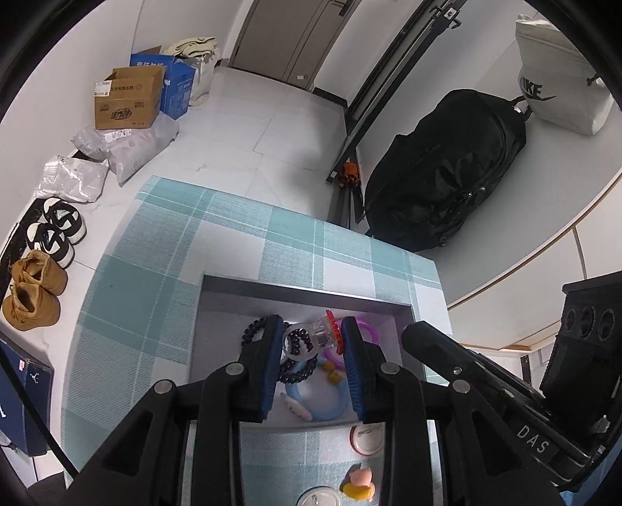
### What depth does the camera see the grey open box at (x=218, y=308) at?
About 7.2 in

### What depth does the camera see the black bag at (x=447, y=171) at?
About 14.4 in

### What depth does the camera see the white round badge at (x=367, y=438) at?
About 6.9 in

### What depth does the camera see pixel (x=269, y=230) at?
About 10.3 in

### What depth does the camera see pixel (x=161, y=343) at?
About 6.1 in

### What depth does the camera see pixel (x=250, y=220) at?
About 10.2 in

